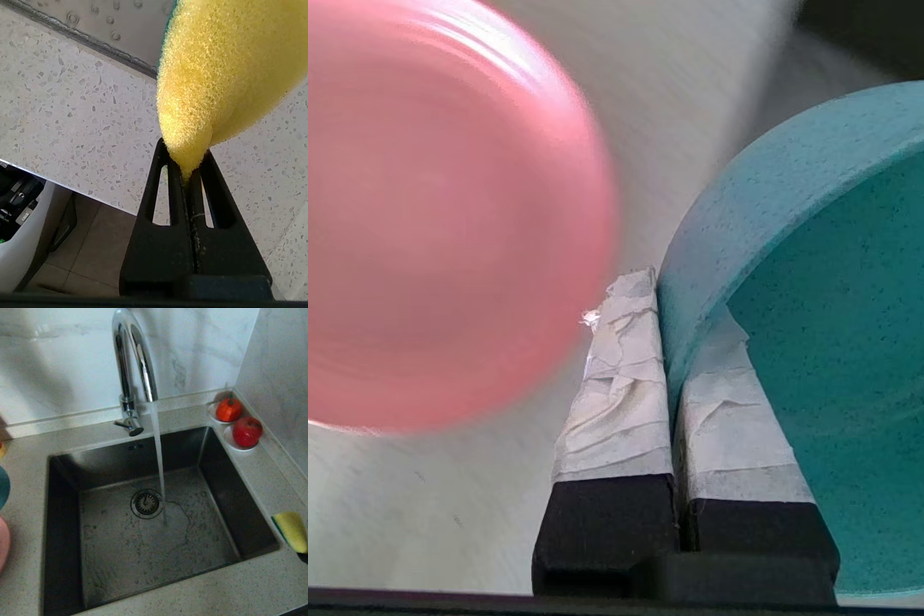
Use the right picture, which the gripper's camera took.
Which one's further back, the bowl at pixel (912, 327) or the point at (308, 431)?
It's the point at (308, 431).
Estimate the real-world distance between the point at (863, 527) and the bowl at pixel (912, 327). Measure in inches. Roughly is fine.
About 2 inches apart.
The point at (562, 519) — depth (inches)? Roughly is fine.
Roughly 3 inches.
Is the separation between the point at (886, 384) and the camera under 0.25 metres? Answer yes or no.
yes
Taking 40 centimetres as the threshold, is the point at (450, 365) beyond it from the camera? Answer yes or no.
no
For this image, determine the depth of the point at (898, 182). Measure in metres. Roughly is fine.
It's 0.14 metres away.
